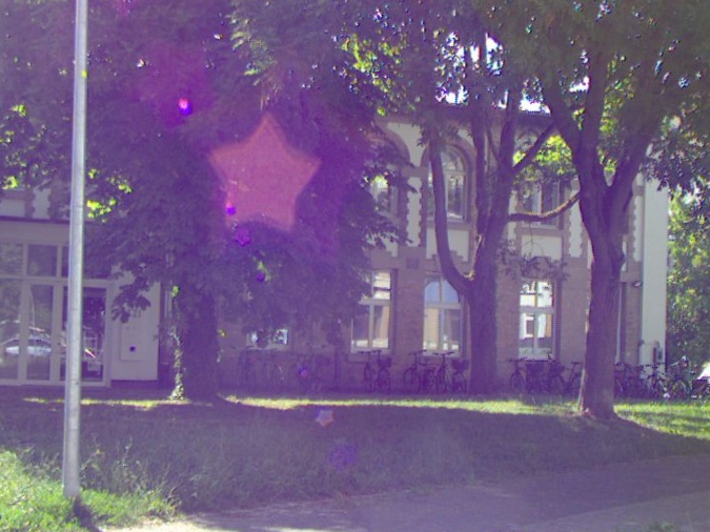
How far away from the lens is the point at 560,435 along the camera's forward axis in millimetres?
13865

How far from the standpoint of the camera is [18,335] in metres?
23.3

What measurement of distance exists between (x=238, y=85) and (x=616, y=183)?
7.06m

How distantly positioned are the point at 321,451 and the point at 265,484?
149 cm

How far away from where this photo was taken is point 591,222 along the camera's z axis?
15.1m

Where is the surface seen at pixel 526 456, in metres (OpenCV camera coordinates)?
(1.82, 1.98, 11.30)

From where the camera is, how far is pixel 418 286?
94.4 feet

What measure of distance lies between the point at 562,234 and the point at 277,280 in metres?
17.9

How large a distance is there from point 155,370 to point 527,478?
15.6 metres

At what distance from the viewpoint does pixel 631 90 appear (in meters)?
13.9

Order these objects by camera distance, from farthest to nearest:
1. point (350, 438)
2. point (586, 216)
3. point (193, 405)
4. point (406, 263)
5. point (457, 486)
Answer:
point (406, 263) > point (193, 405) > point (586, 216) > point (350, 438) > point (457, 486)

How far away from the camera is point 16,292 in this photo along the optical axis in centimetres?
2530

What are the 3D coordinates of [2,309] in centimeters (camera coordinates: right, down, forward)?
(-869, 103, 2506)

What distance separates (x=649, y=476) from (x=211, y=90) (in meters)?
5.91

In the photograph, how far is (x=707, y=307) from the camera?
4889 centimetres

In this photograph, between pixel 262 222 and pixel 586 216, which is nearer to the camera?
pixel 586 216

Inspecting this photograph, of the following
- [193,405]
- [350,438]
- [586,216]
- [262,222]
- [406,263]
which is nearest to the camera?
[350,438]

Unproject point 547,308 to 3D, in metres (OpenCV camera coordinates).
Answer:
(5.43, 1.18, 30.26)

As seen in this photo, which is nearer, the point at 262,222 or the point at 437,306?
the point at 262,222

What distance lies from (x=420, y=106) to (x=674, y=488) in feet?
14.0

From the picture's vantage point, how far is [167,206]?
43.3 ft

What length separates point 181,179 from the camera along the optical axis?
566 inches

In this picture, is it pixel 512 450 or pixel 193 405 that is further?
pixel 193 405
